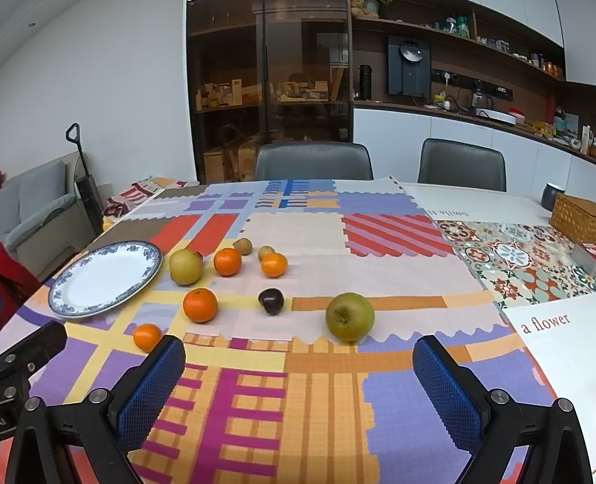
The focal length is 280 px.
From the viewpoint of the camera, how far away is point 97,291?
332 mm

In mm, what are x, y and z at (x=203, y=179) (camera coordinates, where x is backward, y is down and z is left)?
(-1471, -356, 532)

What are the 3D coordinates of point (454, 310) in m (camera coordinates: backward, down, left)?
(-0.292, 0.082, -0.191)

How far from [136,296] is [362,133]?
1157mm

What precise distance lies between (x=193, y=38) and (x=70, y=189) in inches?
59.28

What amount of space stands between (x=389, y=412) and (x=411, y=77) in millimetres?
1688

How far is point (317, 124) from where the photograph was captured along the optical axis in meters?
1.386

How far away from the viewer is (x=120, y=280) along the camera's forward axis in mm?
357

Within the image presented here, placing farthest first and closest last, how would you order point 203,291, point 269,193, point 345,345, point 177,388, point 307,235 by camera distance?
1. point 269,193
2. point 307,235
3. point 203,291
4. point 345,345
5. point 177,388

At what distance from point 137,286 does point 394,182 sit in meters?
0.715

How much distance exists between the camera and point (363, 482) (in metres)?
0.136

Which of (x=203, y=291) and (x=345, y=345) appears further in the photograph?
(x=203, y=291)

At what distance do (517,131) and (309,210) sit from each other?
1.369 metres

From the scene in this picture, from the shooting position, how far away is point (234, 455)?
0.519 ft

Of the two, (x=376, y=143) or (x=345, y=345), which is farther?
(x=376, y=143)

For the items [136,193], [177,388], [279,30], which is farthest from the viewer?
[136,193]

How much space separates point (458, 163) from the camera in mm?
875

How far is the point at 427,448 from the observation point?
15.2 centimetres

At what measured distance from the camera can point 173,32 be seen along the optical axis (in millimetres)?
1264

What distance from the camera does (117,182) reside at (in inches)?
68.60

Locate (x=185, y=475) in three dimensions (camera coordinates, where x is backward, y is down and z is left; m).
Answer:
(-0.138, 0.172, 0.085)

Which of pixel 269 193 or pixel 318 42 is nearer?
pixel 269 193

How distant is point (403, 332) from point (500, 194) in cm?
78.6
